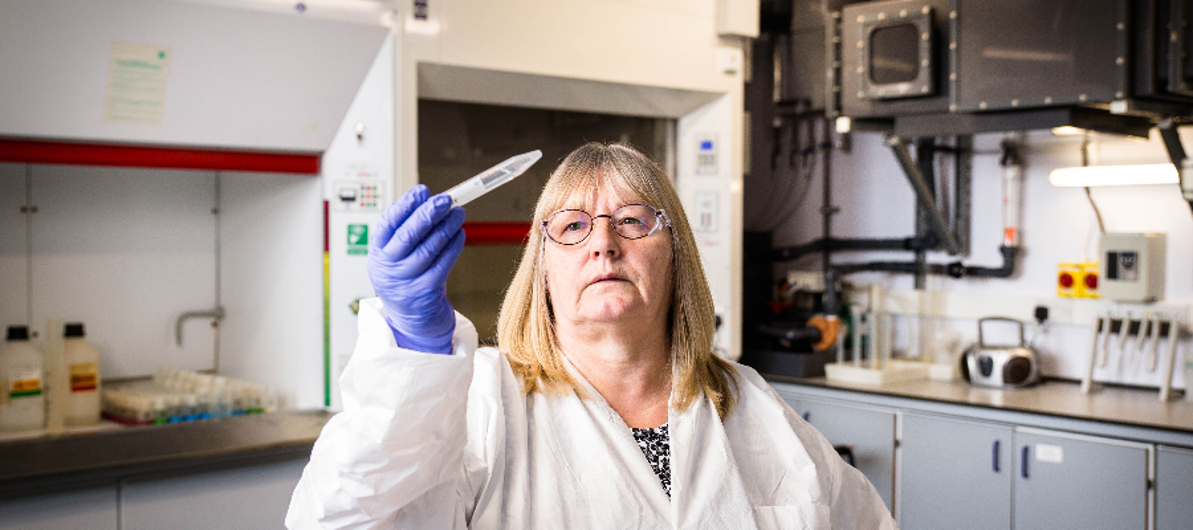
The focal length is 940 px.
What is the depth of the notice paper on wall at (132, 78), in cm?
240.0
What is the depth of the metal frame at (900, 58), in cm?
319.9
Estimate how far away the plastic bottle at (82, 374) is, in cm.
269.3
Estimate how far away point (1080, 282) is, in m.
3.508
